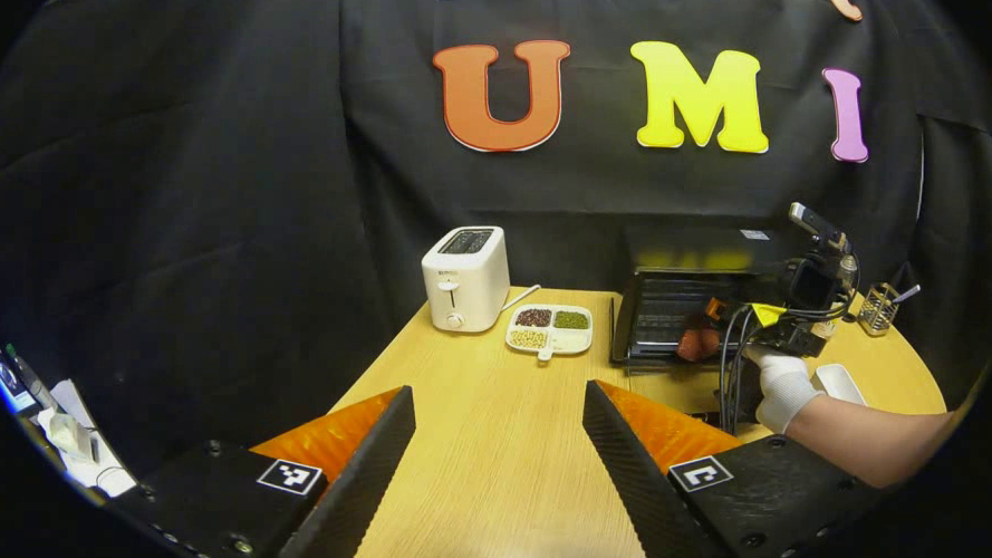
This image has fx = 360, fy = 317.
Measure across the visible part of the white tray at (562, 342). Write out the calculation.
Physical size ≈ 15.0 cm
Opposite edges: (506, 333), (591, 333)
Size in the image = 591 − 506 = 85 px
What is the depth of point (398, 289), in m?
0.956
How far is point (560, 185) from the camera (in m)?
0.778
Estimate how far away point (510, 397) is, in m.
0.466
